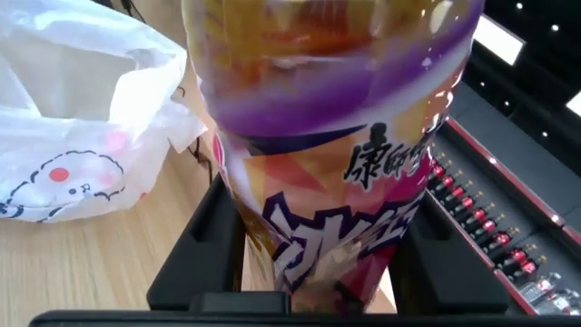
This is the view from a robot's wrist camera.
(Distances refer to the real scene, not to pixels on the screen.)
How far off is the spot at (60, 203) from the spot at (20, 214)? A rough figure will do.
1 inch
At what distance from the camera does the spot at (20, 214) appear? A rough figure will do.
8 inches
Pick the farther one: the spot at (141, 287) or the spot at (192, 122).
The spot at (192, 122)
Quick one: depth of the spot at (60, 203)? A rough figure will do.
9 inches
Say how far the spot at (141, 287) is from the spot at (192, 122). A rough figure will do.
7 inches
